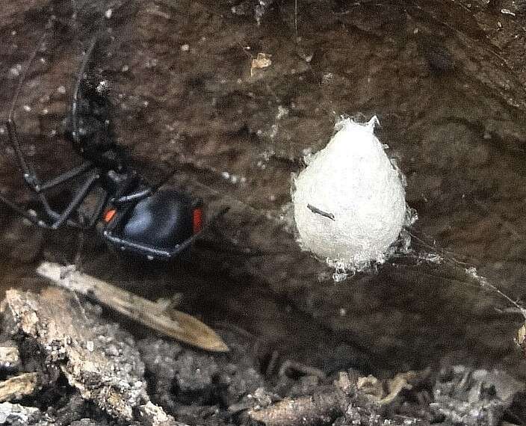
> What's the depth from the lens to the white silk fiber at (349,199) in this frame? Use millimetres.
I'd estimate 92 mm.
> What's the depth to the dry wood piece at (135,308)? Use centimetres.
It's roughly 10.7 cm from the lens.
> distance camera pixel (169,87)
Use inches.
Pixel (169,87) sits about 3.9 in away.
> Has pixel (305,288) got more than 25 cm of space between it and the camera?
no
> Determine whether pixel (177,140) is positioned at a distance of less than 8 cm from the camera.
no
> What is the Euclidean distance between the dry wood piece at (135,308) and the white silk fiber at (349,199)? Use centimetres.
Just about 2.9 cm.
